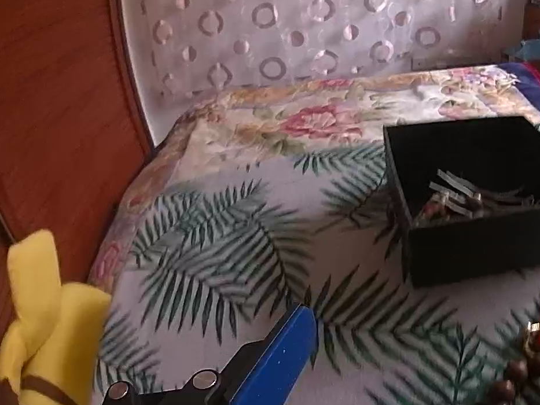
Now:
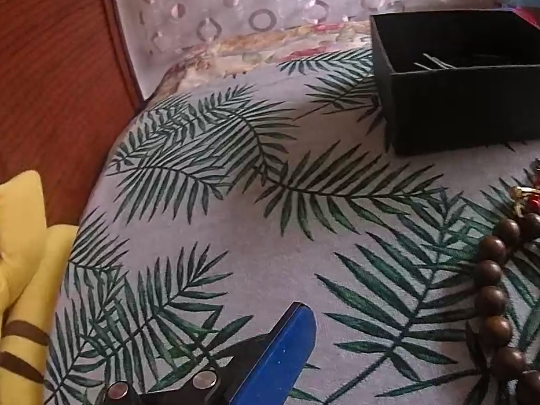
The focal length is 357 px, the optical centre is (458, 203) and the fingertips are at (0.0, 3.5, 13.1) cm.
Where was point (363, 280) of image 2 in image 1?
out of view
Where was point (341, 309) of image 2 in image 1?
out of view
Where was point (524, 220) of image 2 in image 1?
[532, 360]
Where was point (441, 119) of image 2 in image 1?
[456, 258]
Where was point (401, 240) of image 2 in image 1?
[423, 378]
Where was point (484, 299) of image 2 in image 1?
out of view
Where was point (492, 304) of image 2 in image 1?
out of view
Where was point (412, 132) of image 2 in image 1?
[429, 268]
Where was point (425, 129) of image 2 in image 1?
[441, 264]
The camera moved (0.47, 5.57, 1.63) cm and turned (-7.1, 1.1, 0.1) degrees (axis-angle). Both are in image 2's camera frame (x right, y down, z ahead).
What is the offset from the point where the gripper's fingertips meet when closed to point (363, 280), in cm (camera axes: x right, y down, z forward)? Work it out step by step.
Same point in image 1: out of view, so can't triangulate
Estimated depth ~ 15.5 cm
Right of the camera ~ -4.3 cm
Down from the camera ~ 3.5 cm
From the fingertips = (right, down, depth) - fingertips = (-4.3, 3.5, 15.5) - (0.0, 3.5, 13.1) = (-4.3, 0.0, 2.4) cm
Between the fingers? no
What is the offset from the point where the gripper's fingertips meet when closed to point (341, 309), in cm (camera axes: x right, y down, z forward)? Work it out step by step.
Same point in image 1: out of view, so can't triangulate
Estimated depth ~ 14.4 cm
Right of the camera ~ -5.1 cm
Down from the camera ~ 4.6 cm
From the fingertips = (right, down, depth) - fingertips = (-5.1, 4.6, 14.4) - (0.0, 3.5, 13.1) = (-5.1, 1.1, 1.3) cm
Between the fingers? no
